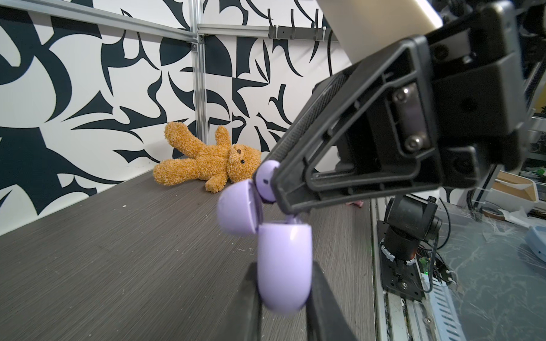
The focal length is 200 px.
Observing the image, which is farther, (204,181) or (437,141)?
(204,181)

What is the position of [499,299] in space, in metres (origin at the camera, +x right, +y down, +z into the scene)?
(0.423, 0.226, 0.372)

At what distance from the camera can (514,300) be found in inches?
14.56

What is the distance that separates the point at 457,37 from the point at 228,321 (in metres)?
0.133

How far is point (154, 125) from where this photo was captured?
0.729 metres

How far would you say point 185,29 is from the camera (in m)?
0.740

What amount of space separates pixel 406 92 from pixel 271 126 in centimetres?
73.4

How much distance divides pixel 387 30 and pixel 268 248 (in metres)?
0.113

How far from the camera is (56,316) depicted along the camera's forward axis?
1.046ft

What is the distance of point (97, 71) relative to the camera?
540 millimetres

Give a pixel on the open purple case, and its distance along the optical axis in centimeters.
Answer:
(283, 265), 6.9 centimeters

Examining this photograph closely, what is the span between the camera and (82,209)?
1.684 ft

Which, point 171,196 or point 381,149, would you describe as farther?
point 171,196

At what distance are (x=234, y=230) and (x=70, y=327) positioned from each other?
389mm

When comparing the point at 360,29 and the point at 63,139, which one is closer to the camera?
the point at 360,29

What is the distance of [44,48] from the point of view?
0.446 m

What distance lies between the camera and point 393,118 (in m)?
0.091

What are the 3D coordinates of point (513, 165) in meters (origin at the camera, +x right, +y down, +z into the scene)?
(0.100, -0.002, 0.080)
